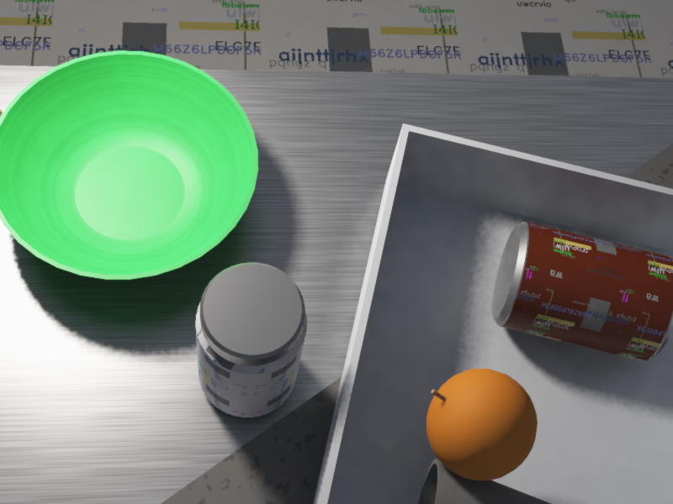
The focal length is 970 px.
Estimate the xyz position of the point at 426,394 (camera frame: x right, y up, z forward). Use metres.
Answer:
(0.061, -0.097, 0.663)

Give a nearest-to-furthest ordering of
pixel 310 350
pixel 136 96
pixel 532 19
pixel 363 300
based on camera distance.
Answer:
pixel 363 300 → pixel 310 350 → pixel 136 96 → pixel 532 19

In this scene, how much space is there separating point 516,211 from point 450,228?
0.053m

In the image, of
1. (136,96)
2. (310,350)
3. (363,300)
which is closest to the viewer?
(363,300)

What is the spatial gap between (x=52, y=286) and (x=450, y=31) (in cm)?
129.9

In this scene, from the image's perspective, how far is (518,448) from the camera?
1.806ft

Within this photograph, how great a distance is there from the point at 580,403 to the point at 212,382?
10.08 inches

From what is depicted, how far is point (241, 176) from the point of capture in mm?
688

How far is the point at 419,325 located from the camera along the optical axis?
68.5 cm

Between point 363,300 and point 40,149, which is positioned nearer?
point 363,300

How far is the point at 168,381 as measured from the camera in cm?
65.3

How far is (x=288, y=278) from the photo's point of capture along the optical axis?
22.54 inches

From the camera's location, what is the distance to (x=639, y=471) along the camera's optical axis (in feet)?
2.149

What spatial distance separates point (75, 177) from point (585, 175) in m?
0.364

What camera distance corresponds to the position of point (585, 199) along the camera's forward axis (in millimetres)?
698

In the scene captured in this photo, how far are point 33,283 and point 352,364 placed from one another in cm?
24.0

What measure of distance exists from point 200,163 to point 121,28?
3.665 ft

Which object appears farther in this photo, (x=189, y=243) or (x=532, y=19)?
(x=532, y=19)

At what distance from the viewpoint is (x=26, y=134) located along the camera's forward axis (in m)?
0.689

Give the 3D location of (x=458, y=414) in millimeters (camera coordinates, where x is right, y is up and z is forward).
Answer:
(69, -92, 552)

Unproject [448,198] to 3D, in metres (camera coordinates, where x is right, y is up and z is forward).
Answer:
(0.085, 0.040, 0.734)

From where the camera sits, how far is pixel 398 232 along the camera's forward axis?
71.6 centimetres

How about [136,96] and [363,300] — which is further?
[136,96]
